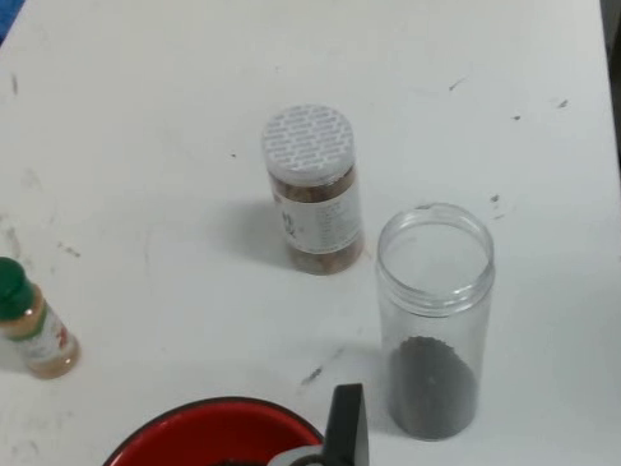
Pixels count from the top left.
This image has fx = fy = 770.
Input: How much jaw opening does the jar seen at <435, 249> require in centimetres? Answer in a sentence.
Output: The real-world width of the jar seen at <435, 249> is close to 5.9 cm.
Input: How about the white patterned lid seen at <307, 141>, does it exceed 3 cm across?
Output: Yes
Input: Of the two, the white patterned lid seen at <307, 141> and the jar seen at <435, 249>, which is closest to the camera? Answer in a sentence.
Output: Depth-wise, of the white patterned lid seen at <307, 141> and the jar seen at <435, 249>, the nearer is the jar.
